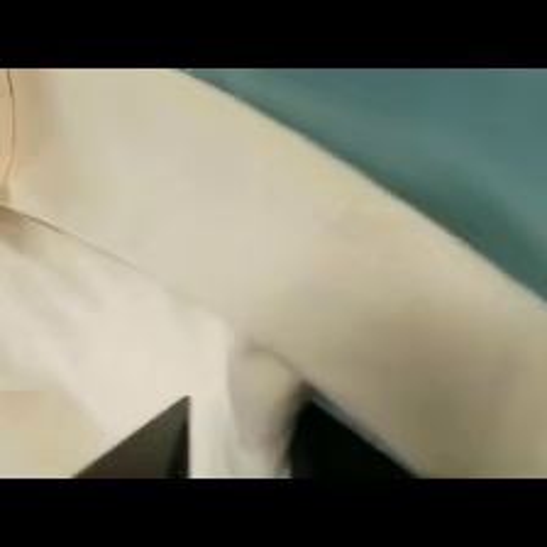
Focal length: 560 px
The estimated depth of pixel column 484, row 147 from the camera is 9.8 centimeters.
Looking through the camera, pixel column 394, row 169 is about 11.2 centimeters away.
The distance from the camera to pixel column 372, row 123 is 11.0 centimeters.
The estimated depth of pixel column 506, row 203 from the camera is 10.2 centimeters.
Pixel column 518, row 203 has a depth from the camera of 10.1 centimeters.
Looking through the camera, pixel column 438, row 186 is about 10.9 centimeters away.
The distance between the lens and pixel column 521, row 255 is 10.2 centimeters.
